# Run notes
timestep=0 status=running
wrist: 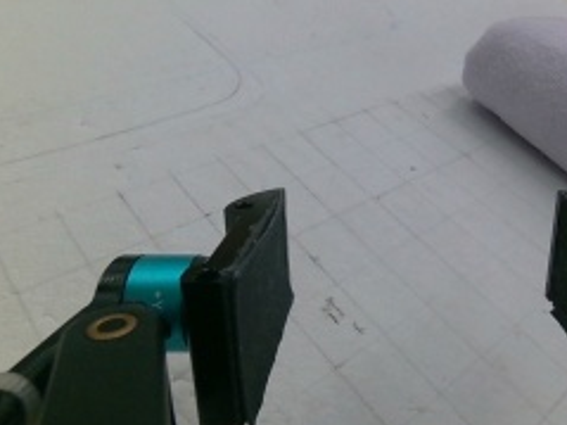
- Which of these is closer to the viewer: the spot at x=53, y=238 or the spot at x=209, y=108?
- the spot at x=53, y=238
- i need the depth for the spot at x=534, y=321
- 16.3 cm
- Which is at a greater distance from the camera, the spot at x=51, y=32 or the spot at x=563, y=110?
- the spot at x=51, y=32
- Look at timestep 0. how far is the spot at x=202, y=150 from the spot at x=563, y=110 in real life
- 15.4 cm
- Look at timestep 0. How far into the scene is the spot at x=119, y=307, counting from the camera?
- 7.4 cm
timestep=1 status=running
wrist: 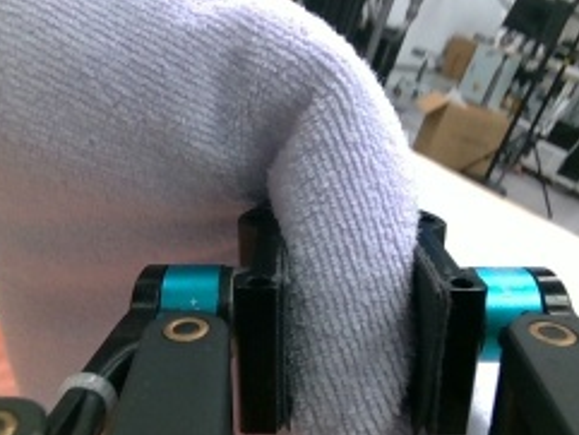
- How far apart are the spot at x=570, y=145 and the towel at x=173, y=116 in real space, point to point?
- 380.3 cm
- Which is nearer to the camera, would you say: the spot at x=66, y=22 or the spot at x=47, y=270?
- the spot at x=66, y=22
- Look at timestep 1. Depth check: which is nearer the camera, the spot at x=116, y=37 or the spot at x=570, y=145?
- the spot at x=116, y=37
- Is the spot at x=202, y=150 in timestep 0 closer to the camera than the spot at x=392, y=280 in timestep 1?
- no
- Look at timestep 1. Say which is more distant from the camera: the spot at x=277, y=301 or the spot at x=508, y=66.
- the spot at x=508, y=66
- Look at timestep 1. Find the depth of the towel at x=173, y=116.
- 8.8 cm
